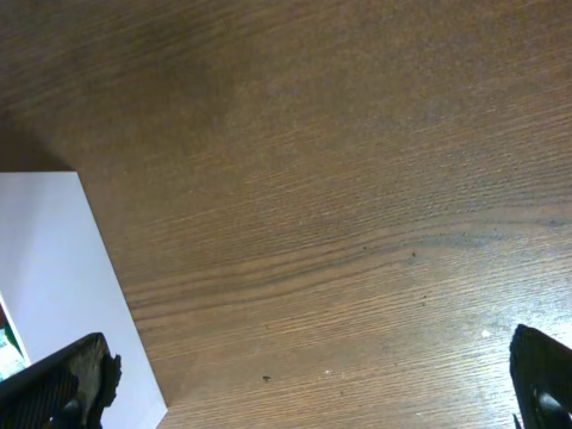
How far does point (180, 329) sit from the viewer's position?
0.927ft

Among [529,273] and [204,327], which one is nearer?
[529,273]

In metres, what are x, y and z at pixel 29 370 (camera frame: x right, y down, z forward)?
(-0.049, 0.030, 0.075)

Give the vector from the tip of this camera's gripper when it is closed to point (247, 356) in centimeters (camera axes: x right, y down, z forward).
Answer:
(-3.0, 6.8, 18.3)

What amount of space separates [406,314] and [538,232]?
0.10 meters

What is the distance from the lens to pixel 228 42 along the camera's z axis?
25.3 centimetres

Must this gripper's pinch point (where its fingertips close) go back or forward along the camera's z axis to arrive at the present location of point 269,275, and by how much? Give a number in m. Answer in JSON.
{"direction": "forward", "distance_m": 0.173}

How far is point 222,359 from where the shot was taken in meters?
0.28

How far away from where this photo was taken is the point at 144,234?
0.28 metres

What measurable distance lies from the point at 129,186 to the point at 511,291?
0.879ft

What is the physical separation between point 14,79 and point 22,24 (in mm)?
38

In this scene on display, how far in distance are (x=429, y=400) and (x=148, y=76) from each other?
29.4 cm

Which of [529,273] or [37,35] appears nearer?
[529,273]

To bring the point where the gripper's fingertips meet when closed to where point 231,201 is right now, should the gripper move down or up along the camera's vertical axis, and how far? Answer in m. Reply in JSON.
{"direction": "up", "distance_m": 0.043}

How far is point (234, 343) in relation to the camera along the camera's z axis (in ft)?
0.91

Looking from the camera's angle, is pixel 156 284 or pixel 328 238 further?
pixel 156 284

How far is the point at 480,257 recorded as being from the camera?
0.810 feet

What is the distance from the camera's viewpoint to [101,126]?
0.27m

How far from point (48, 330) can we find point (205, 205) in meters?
0.12

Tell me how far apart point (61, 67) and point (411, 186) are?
25.3 centimetres

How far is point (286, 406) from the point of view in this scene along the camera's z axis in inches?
10.98

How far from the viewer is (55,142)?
0.913 ft

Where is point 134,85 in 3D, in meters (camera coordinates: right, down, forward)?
(-0.103, -0.088, 0.265)

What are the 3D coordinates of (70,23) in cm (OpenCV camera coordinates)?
(-14.7, -13.1, 26.6)

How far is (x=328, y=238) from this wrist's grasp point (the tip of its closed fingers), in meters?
0.17
